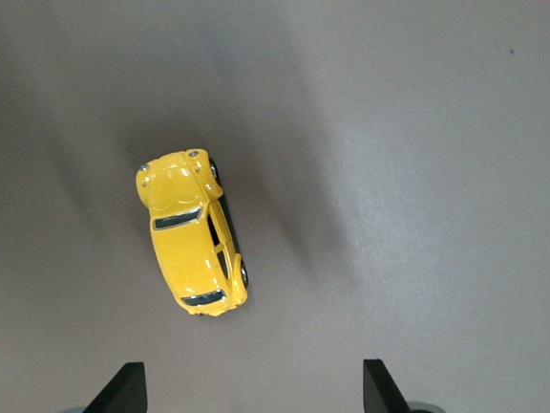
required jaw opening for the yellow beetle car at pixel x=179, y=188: 1.9 in.
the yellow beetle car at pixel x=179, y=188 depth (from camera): 8.2 in.
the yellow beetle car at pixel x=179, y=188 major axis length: 3.9 in.
